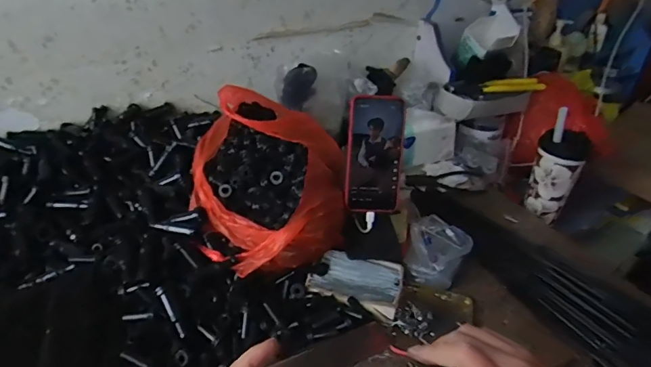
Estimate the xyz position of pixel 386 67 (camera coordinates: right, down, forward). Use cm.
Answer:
(13.5, -25.5, 100.5)

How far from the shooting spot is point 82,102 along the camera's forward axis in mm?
777

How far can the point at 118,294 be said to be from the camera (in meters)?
0.559

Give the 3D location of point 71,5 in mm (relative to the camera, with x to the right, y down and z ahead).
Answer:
(-396, -278, 712)

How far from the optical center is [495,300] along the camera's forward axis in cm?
64.5

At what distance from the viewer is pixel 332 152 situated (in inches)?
27.44

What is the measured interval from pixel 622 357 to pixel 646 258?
0.835m

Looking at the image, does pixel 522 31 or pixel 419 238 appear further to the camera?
pixel 522 31

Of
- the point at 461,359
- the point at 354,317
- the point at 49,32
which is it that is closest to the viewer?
the point at 461,359

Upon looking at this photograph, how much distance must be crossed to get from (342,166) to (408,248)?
0.522 feet

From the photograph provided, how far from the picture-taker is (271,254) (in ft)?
1.937

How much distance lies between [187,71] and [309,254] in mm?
441

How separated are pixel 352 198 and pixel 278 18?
420mm

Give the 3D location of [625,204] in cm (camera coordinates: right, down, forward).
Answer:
(72.5, 5.0, 110.5)

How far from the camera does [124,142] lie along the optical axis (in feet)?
2.496

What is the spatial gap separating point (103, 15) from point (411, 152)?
583 millimetres

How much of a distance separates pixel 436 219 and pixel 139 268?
44.6 centimetres

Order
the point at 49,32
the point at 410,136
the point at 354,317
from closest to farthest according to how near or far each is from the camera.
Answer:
the point at 354,317, the point at 49,32, the point at 410,136

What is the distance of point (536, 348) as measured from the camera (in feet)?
1.971

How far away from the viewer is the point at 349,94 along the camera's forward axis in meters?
0.900

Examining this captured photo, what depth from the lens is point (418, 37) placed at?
1.018 meters

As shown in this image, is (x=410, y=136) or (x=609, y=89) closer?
(x=410, y=136)

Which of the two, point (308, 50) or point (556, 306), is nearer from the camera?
point (556, 306)
